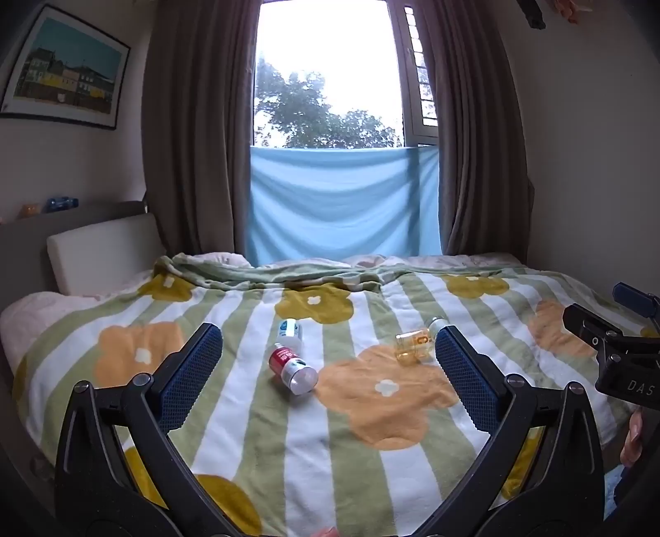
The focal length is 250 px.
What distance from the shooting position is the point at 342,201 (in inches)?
50.07

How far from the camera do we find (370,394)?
40.5 cm

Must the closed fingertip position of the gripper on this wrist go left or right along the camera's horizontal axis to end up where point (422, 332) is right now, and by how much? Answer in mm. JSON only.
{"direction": "right", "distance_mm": 196}

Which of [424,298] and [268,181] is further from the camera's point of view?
[268,181]

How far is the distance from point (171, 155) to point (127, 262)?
583 mm

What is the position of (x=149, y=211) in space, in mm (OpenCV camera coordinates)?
(-924, -233, 1048)

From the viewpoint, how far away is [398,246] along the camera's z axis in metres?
1.333

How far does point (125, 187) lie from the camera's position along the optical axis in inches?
39.30

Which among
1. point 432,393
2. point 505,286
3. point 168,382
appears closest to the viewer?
point 168,382

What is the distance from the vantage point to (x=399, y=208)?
4.264 feet

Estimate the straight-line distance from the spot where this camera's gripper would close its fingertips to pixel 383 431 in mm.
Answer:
313

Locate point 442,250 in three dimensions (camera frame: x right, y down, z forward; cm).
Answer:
(57.1, -3.1, 120.8)

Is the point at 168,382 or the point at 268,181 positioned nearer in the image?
the point at 168,382

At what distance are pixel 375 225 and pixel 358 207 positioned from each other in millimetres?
130

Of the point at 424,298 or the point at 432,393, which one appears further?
the point at 424,298

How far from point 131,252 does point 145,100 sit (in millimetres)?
900

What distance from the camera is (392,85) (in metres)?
1.203

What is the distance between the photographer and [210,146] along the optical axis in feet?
3.307

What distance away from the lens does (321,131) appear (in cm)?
125.3

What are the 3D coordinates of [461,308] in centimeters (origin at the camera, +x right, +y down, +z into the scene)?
(36.2, 14.2, 62.6)

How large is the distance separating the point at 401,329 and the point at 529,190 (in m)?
1.045

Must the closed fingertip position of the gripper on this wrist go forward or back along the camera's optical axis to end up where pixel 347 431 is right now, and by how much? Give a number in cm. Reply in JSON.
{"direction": "forward", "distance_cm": 19.8}

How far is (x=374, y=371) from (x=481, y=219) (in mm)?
1000

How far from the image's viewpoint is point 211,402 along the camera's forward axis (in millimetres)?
375

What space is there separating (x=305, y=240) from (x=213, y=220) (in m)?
0.464

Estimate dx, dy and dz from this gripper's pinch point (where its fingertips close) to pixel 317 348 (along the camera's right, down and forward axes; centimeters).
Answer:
(-3.0, 17.7, 43.2)

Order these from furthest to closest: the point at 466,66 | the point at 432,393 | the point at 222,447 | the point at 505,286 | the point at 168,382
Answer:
the point at 466,66, the point at 505,286, the point at 432,393, the point at 222,447, the point at 168,382
